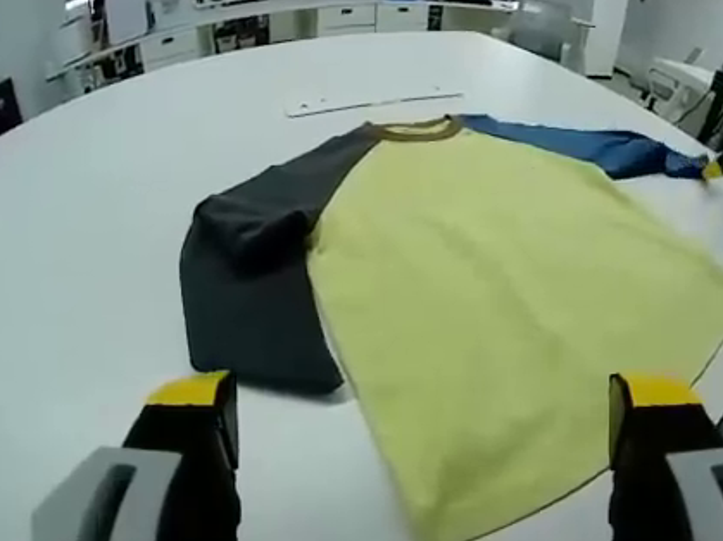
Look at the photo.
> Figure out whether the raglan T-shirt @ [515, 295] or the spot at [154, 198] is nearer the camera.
raglan T-shirt @ [515, 295]
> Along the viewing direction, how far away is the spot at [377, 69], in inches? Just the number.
25.3
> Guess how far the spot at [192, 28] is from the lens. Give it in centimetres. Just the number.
163.4
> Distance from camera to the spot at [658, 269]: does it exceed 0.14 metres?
Yes.
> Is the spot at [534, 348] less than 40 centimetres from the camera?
Yes.
